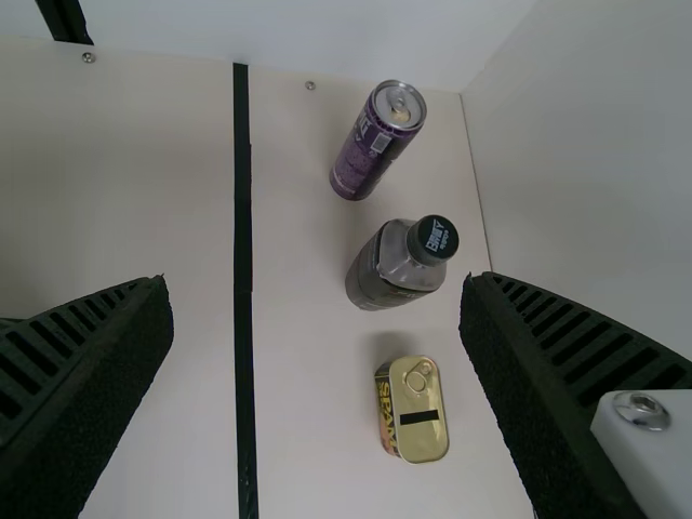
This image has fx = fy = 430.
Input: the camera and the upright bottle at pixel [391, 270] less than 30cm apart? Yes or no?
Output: No
